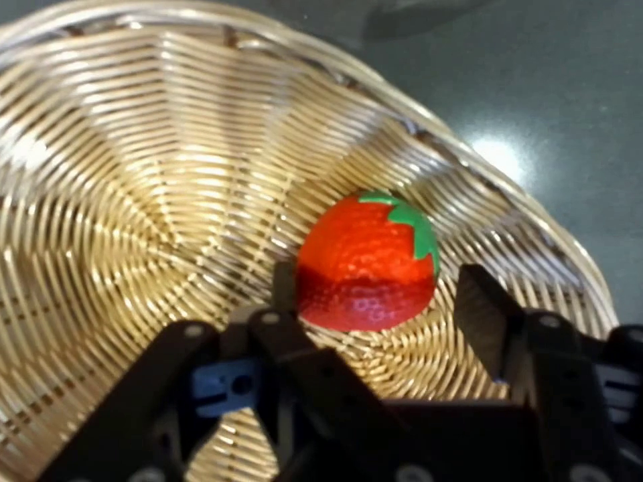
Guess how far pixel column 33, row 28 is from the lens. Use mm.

Approx. 116 mm.

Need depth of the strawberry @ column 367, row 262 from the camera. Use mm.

Approx. 151 mm.

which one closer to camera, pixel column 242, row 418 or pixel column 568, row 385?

Pixel column 568, row 385.

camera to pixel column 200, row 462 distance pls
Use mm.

Approx. 180 mm.

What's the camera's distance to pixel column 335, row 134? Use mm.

Approx. 154 mm.

